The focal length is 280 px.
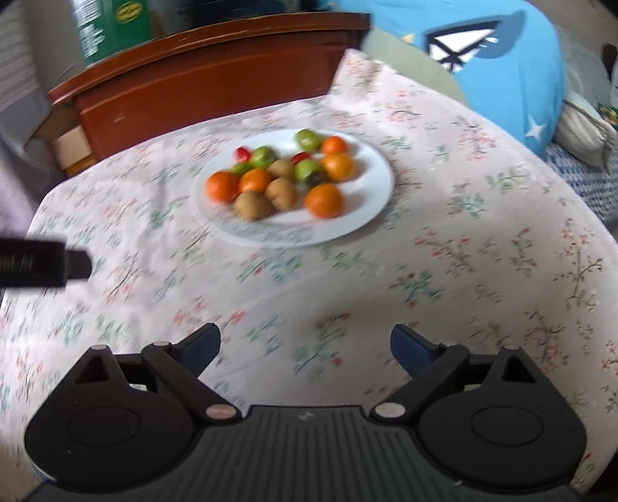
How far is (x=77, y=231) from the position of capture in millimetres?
280

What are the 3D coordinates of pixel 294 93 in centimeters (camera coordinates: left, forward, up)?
(1.6, 40.6, 26.7)

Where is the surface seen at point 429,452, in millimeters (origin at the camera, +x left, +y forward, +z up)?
(-24, 42, -37)

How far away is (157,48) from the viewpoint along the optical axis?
26.8 centimetres

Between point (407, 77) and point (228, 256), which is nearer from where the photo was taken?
point (228, 256)

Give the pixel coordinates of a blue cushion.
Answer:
(513, 58)

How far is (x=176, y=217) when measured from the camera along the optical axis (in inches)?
10.92

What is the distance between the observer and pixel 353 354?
17.7 cm

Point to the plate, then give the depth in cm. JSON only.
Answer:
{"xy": [370, 185], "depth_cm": 27.5}

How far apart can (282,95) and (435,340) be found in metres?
0.409

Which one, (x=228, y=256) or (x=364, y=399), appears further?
(x=228, y=256)

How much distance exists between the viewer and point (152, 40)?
259 mm

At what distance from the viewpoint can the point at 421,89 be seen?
0.888 ft

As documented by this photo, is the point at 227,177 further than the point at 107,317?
Yes

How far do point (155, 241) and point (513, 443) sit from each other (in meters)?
0.295

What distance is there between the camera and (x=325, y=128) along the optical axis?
0.379 m

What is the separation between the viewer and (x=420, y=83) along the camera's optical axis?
28.2cm

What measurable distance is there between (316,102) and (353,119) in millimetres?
74

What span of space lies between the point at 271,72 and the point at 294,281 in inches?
13.28
